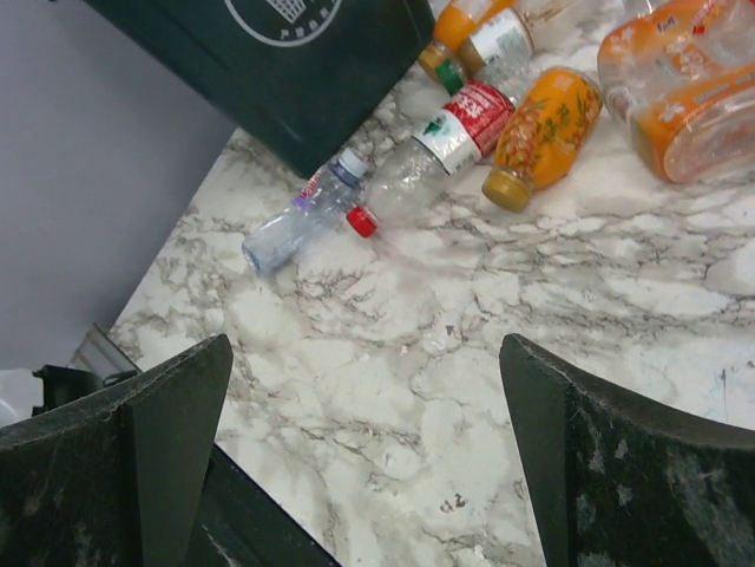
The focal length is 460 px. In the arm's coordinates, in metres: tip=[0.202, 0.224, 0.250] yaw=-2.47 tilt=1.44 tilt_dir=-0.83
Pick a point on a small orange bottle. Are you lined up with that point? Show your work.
Small orange bottle: at (543, 135)
Going straight down, the gripper lands at: (540, 464)
Gap right in the picture ≈ 0.062 m
Gap up in the picture ≈ 0.237 m
Picture right, in the arm's axes = (cos(yaw), sin(yaw)) = (cos(-2.47), sin(-2.47)) = (-0.783, -0.622)
Picture up, in the arm's axes = (-sin(yaw), cos(yaw)) = (0.622, -0.783)
Move = gap right * picture right + gap up * picture up = 0.062 * (-0.783, -0.622) + 0.237 * (0.622, -0.783) = (0.099, -0.224) m
New position = tip + move = (0.202, 0.224) + (0.099, -0.224) = (0.301, 0.000) m
Distance to move = sqrt(0.099^2 + (-0.224)^2) = 0.245 m
Lined up (within 0.02 m)? 0.245 >= 0.02, so no
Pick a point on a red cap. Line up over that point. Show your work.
Red cap: at (362, 221)
Going straight down, the gripper lands at: (540, 464)
Gap right in the picture ≈ -0.117 m
Gap up in the picture ≈ 0.230 m
Picture right, in the arm's axes = (cos(yaw), sin(yaw)) = (cos(-2.47), sin(-2.47)) = (-0.783, -0.622)
Picture up, in the arm's axes = (-sin(yaw), cos(yaw)) = (0.622, -0.783)
Move = gap right * picture right + gap up * picture up = -0.117 * (-0.783, -0.622) + 0.230 * (0.622, -0.783) = (0.235, -0.107) m
New position = tip + move = (0.202, 0.224) + (0.235, -0.107) = (0.437, 0.117) m
Distance to move = sqrt(0.235^2 + (-0.107)^2) = 0.258 m
Lined up before the move (within 0.02 m)? 0.258 >= 0.02, so no
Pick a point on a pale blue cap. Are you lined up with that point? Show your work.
Pale blue cap: at (352, 163)
Going straight down, the gripper lands at: (540, 464)
Gap right in the picture ≈ -0.131 m
Gap up in the picture ≈ 0.315 m
Picture right, in the arm's axes = (cos(yaw), sin(yaw)) = (cos(-2.47), sin(-2.47)) = (-0.783, -0.622)
Picture up, in the arm's axes = (-sin(yaw), cos(yaw)) = (0.622, -0.783)
Move = gap right * picture right + gap up * picture up = -0.131 * (-0.783, -0.622) + 0.315 * (0.622, -0.783) = (0.299, -0.165) m
New position = tip + move = (0.202, 0.224) + (0.299, -0.165) = (0.501, 0.059) m
Distance to move = sqrt(0.299^2 + (-0.165)^2) = 0.342 m
Lined up (within 0.02 m)? 0.342 >= 0.02, so no
